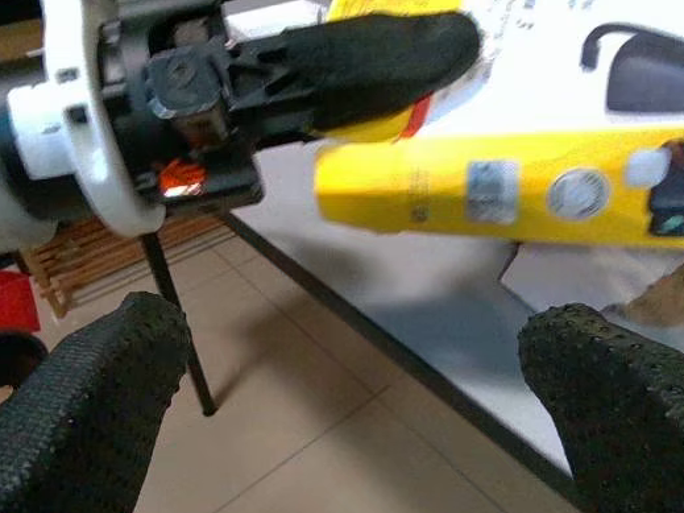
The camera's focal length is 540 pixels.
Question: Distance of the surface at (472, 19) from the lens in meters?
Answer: About 0.162 m.

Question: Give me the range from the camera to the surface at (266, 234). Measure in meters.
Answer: Roughly 0.301 m.

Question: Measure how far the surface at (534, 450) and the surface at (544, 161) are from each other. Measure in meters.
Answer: Roughly 0.094 m in a straight line.

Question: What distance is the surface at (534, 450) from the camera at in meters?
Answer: It's about 0.173 m away.

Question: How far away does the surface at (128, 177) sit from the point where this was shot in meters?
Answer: I'd estimate 0.139 m.

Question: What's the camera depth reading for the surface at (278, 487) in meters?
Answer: The surface at (278, 487) sits about 0.885 m away.

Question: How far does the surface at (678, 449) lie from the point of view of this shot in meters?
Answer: Roughly 0.062 m from the viewpoint.

